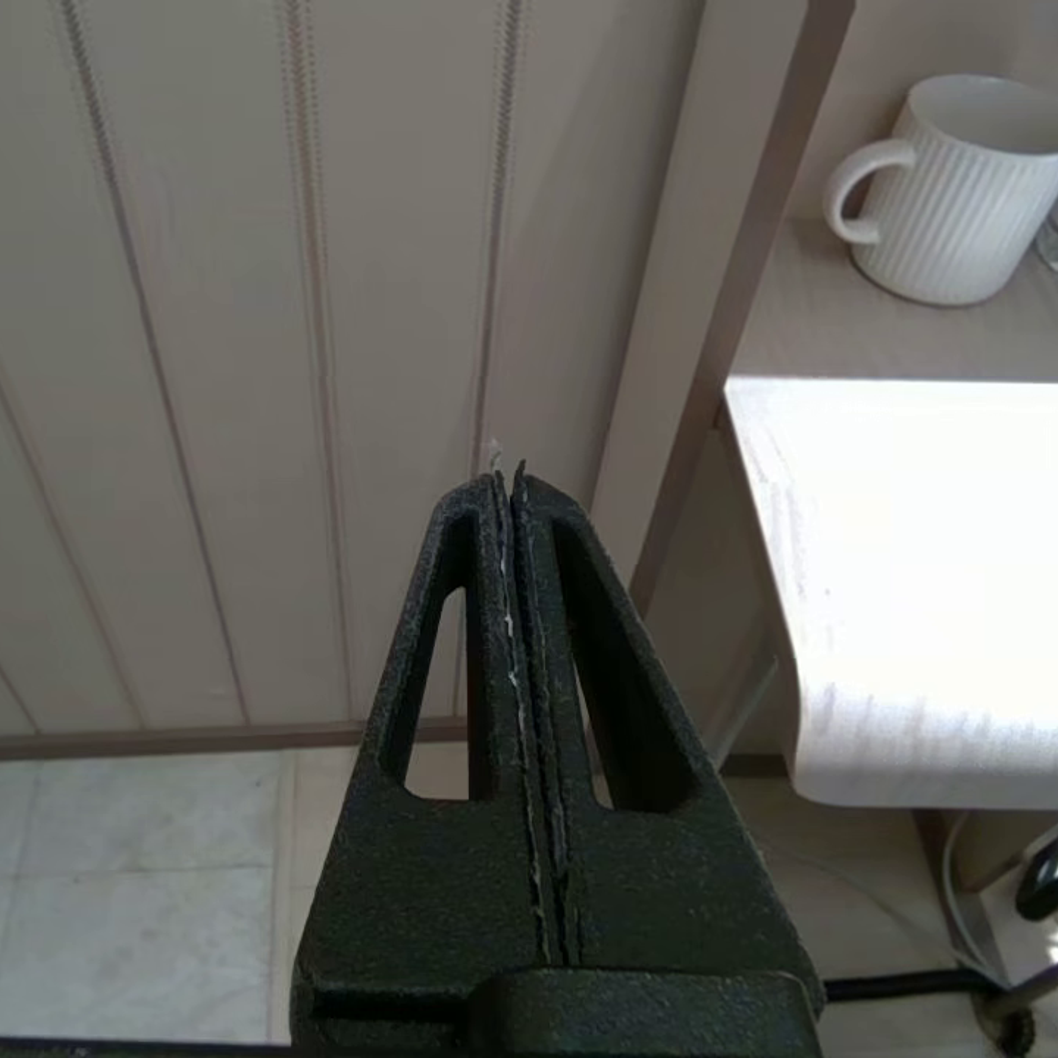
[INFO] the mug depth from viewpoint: 48.5 cm
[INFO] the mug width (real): 9.7 cm
